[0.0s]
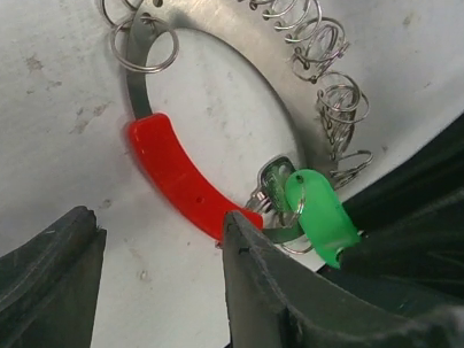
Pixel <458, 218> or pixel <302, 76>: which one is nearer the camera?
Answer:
pixel <458, 218>
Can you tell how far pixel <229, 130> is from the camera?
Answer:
0.21 m
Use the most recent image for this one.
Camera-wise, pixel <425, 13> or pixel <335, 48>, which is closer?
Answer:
pixel <335, 48>
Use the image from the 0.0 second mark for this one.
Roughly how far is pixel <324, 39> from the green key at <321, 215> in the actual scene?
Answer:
0.08 m
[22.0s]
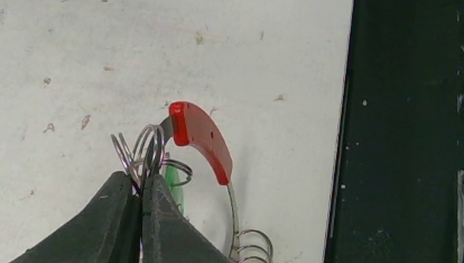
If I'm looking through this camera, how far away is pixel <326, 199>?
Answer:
0.29 m
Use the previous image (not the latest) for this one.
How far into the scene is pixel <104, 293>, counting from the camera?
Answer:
0.19 m
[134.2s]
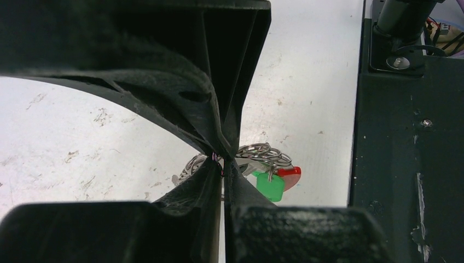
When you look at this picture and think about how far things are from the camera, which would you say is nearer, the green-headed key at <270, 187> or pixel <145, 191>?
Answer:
the green-headed key at <270, 187>
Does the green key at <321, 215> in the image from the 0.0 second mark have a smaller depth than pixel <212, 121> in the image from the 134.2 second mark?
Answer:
no
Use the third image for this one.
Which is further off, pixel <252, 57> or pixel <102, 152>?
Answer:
pixel <102, 152>
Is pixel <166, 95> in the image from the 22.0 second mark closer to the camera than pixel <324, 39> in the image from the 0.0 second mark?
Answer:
no
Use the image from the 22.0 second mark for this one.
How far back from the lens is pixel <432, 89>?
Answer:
0.32 m
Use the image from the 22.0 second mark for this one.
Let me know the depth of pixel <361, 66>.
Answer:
0.33 m
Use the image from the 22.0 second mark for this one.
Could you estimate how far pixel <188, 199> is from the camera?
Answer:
0.28 m
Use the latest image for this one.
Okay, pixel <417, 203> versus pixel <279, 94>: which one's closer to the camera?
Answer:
pixel <417, 203>
